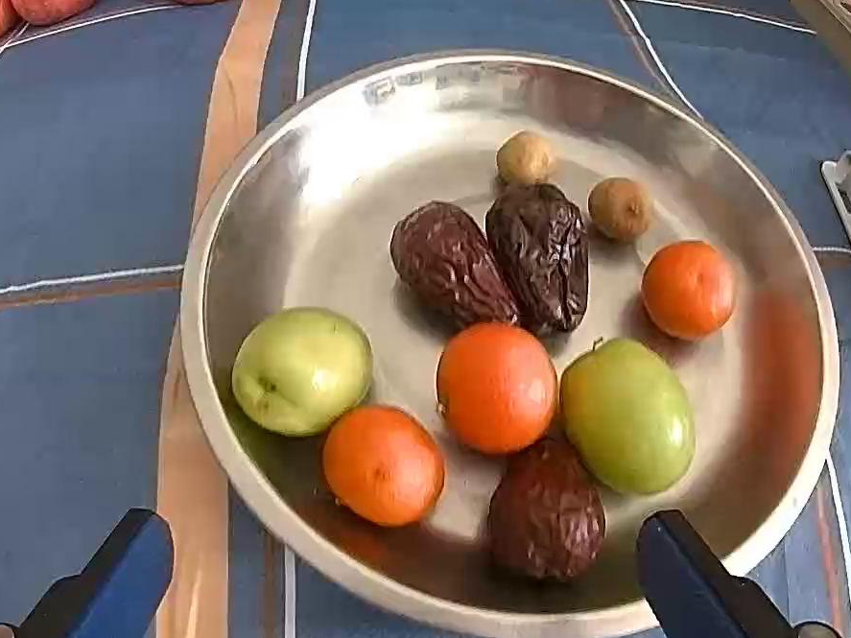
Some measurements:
Would placing the tangerine at (496, 378) require more free space than placing the metal plate at (298, 222)?

no

Would it be wrong to call the tangerine at (496, 378) the larger one compared with the metal plate at (298, 222)?

yes

